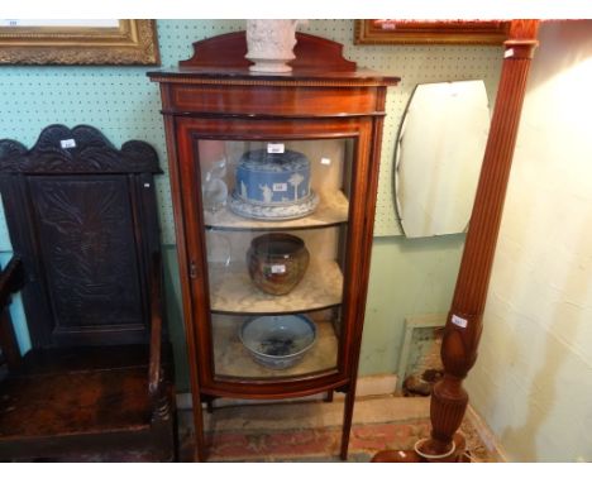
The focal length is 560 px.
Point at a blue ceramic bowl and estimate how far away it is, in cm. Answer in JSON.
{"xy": [278, 339], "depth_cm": 201.9}
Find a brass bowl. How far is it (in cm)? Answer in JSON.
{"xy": [277, 262], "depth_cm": 180.0}
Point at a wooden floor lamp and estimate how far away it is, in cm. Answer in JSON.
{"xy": [474, 259], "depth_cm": 155.3}
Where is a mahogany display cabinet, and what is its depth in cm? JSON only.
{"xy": [273, 218], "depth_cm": 170.4}
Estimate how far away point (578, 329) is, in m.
1.675
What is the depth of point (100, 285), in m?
1.957
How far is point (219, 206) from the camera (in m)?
1.698
